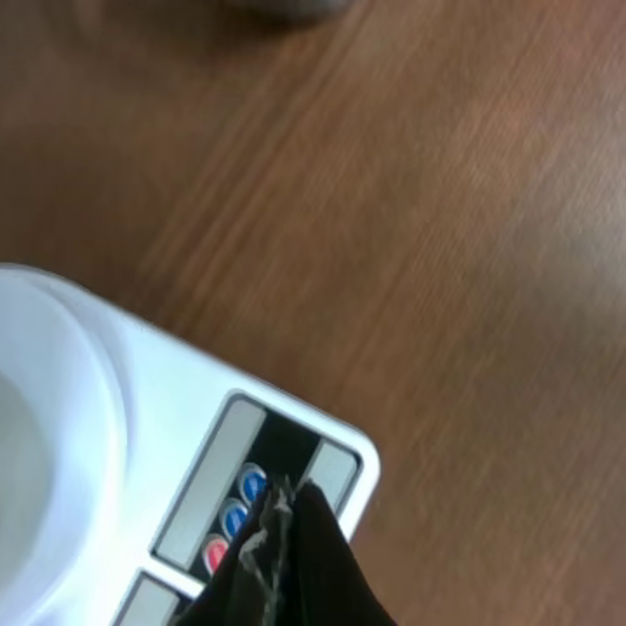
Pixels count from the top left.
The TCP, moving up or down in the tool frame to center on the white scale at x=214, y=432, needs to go 2.4 in down.
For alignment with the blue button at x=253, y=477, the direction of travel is left.
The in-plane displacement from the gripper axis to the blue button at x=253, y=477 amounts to 0.7 in left and 2.9 in down.
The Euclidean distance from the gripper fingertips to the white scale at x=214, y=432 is 4.7 in.
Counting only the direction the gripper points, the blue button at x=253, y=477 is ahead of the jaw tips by 3.5 in.
